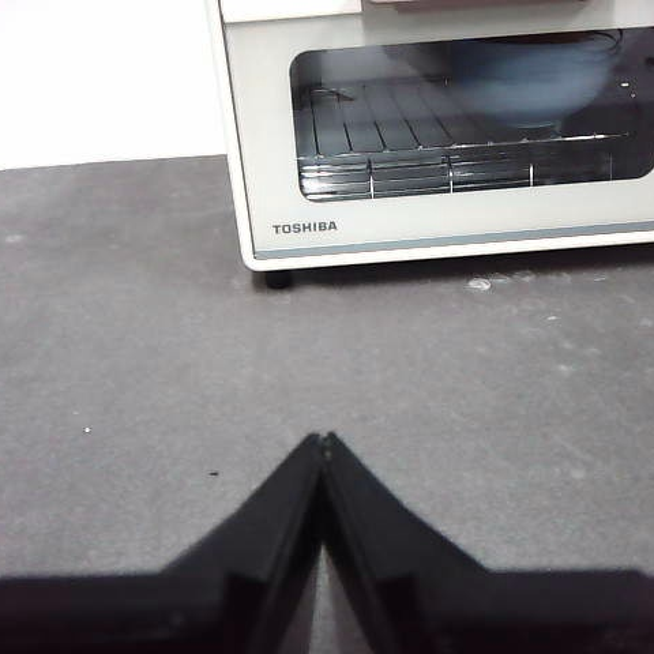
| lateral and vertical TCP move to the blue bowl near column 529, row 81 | Right: 0.119 m, up: 0.079 m |
